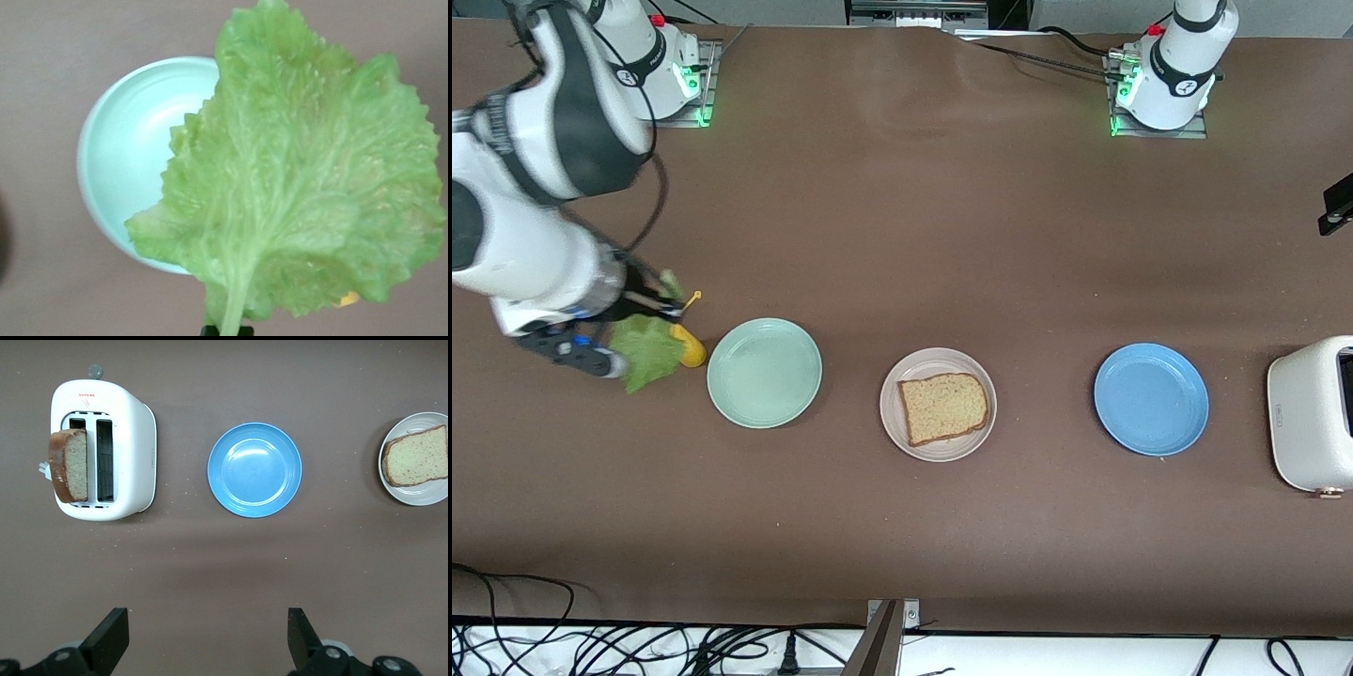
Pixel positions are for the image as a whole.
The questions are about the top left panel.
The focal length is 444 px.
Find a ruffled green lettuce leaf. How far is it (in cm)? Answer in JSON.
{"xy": [302, 191], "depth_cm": 15.2}
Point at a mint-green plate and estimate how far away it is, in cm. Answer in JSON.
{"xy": [124, 167], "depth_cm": 41.0}
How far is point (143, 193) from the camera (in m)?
0.419
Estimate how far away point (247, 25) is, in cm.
16.0
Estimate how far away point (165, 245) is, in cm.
15.7
